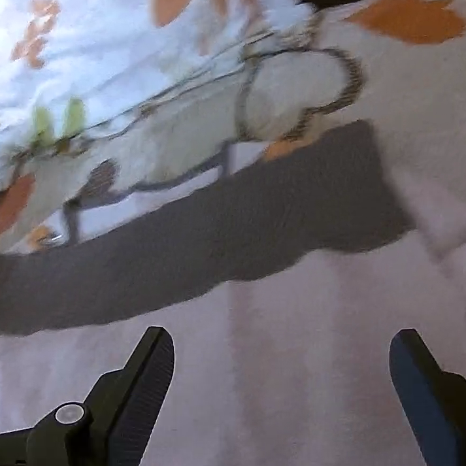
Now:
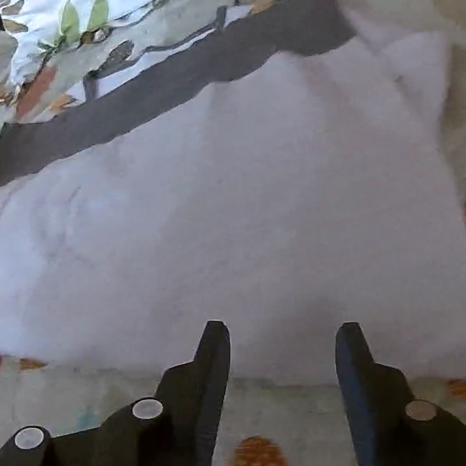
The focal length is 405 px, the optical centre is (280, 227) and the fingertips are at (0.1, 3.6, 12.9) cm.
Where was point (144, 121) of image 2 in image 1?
[146, 308]
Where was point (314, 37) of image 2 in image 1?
[359, 222]
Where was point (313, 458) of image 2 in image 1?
out of view
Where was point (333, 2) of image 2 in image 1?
[378, 166]
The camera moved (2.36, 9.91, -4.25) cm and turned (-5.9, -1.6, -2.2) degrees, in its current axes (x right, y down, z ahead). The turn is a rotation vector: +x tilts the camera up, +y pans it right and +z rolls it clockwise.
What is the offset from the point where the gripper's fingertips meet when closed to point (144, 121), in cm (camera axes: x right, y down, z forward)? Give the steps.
In image 1: (146, 308)
Lens distortion: too large to triangulate
Depth: about 27.8 cm
Right of the camera: about -10.0 cm
Down from the camera: about -7.8 cm
From the fingertips = (right, down, depth) - fingertips = (-10.0, -7.8, 27.8) - (0.1, 3.6, 12.9) = (-10.1, -11.4, 14.9) cm
If I closed now, would that point be between the fingertips? no
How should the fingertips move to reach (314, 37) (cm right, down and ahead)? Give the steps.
In image 1: (359, 222)
Lens distortion: too large to triangulate
Depth: about 23.2 cm
Right of the camera: about 2.1 cm
Down from the camera: about -11.9 cm
From the fingertips = (right, down, depth) - fingertips = (2.1, -11.9, 23.2) - (0.1, 3.6, 12.9) = (2.0, -15.5, 10.3) cm
If I closed now, would that point be between the fingertips? no
